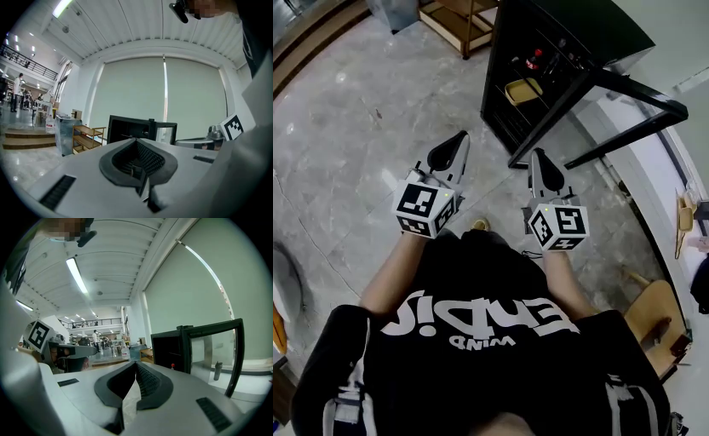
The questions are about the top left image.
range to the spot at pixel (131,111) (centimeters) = 126.5
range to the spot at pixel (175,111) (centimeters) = 106.5
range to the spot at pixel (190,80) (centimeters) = 107.5
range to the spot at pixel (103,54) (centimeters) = 151.9
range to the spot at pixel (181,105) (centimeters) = 105.2
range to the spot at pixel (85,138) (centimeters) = 109.2
